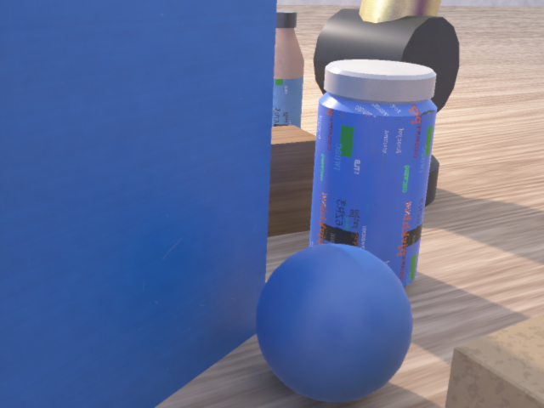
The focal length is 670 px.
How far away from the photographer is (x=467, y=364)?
0.683 ft

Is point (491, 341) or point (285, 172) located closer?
point (491, 341)

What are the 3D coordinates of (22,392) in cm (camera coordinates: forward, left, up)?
(21.7, 8.1, -6.1)

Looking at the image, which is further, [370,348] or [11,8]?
[370,348]

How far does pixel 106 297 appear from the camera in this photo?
241mm

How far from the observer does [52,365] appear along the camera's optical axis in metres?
0.226

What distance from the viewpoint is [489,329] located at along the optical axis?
1.156 ft

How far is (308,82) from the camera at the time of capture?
3.463 feet

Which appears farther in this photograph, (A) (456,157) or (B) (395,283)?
(A) (456,157)

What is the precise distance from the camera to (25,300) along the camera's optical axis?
21.0 cm

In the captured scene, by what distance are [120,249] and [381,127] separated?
16.0 cm

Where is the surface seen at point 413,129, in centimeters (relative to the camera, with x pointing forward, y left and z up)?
(34.7, -7.3, 3.9)

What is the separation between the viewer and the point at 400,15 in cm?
48.3

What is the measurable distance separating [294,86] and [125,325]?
37.8cm

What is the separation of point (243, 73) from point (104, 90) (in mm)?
77

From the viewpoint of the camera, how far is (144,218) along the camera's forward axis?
249mm

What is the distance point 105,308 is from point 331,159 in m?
0.163
